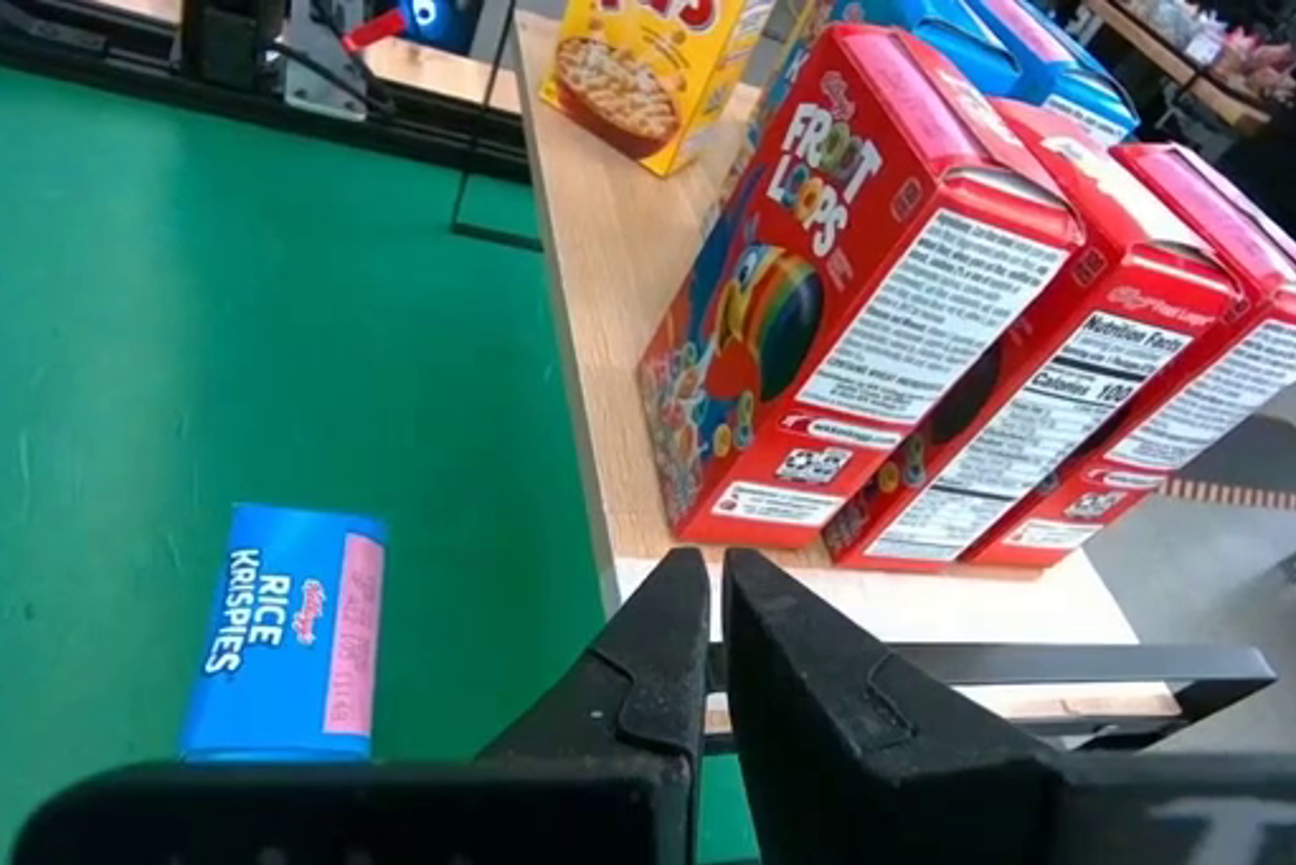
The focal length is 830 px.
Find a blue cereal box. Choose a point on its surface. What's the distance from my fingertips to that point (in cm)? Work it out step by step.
Where the fingertips would meet: pixel (728, 597), depth: about 10.9 cm
Blue cereal box: pixel (282, 706), depth: about 18.7 cm
Ahead = object depth - fingertip depth = 18.7 - 10.9 = 7.8 cm
Right of the fingertips: about -9.3 cm
Down from the fingertips: about 3.8 cm
Straight-line distance = sqrt(ahead^2 + right^2 + down^2) = sqrt(7.8^2 + (-9.3)^2 + 3.8^2) = 12.7 cm
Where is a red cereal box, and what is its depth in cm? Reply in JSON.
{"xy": [1284, 328], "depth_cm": 20.6}
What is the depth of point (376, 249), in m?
0.50
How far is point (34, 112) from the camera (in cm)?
46.0
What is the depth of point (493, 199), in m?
0.58
